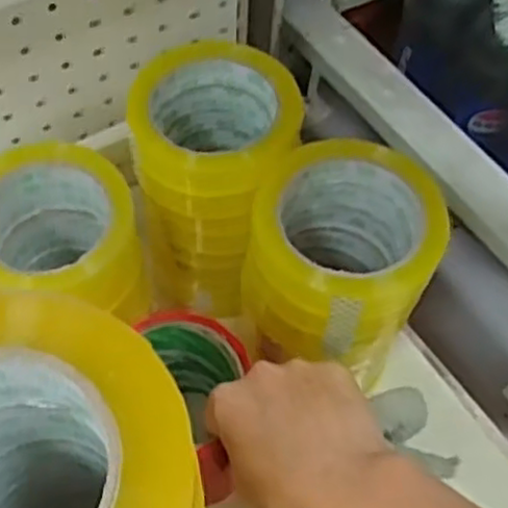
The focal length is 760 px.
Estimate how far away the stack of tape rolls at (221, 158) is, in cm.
52.1
